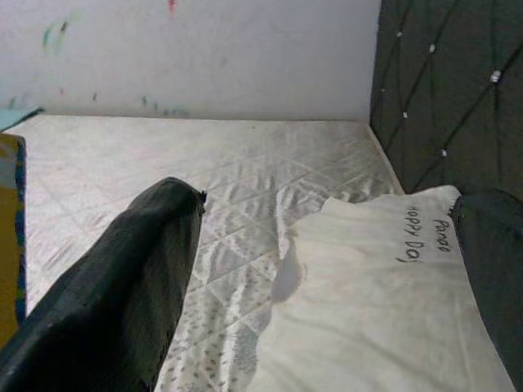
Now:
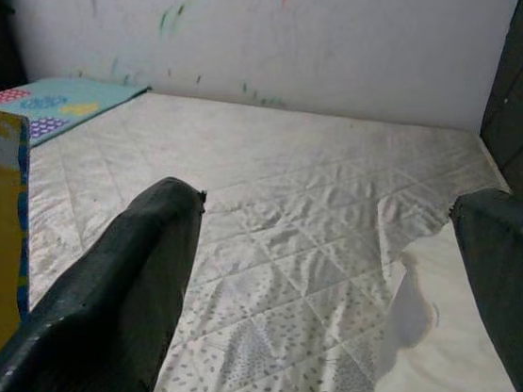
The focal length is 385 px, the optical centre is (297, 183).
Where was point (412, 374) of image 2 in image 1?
[283, 322]
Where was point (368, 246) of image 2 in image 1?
[267, 232]
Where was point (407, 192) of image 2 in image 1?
[304, 181]
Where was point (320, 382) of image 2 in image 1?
[221, 354]
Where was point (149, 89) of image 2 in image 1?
[40, 110]
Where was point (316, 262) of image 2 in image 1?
[217, 253]
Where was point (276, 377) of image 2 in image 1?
[179, 357]
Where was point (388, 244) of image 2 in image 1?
[285, 227]
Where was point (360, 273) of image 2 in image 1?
[258, 256]
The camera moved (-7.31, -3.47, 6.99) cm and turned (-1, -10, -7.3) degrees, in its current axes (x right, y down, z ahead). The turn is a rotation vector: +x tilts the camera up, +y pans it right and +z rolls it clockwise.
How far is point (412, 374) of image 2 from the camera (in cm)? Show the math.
Same point in image 1: (283, 322)
Lens distortion: small
Corrected for the turn = (283, 322) rotated by (1, 10, 7.3) degrees = (333, 317)
Parallax in x = 333 − 412 = -79 px
Pixels from centre = 333 − 297 = 36 px
Depth = (focal length × move right − pixels from centre × move ahead) / parallax = (385 × (-7.31) − 36 × 6.99) / (-79) = (-2814.35 − 251.64) / (-79) = -3065.99 / (-79) = 38.8 cm
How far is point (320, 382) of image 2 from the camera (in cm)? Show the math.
Same point in image 1: (221, 354)
Lens distortion: small
Corrected for the turn = (221, 354) rotated by (1, 10, 7.3) degrees = (269, 336)
Parallax in x = 269 − 320 = -51 px
Pixels from centre = 269 − 297 = -28 px
Depth = (focal length × move right − pixels from centre × move ahead) / parallax = (385 × (-7.31) − (-28) × 6.99) / (-51) = (-2814.35 − (-195.72)) / (-51) = -2618.63 / (-51) = 51.3 cm
